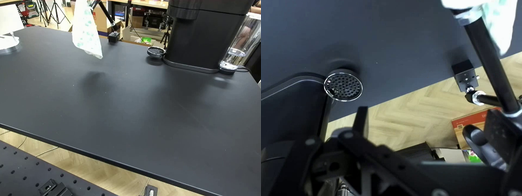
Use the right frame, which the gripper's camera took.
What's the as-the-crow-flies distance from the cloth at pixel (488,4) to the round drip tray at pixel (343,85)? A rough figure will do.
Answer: about 14in
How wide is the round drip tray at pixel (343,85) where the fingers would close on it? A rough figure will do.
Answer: about 4in
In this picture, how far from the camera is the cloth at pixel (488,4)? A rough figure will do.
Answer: about 8in
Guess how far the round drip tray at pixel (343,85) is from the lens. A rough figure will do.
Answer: about 20in
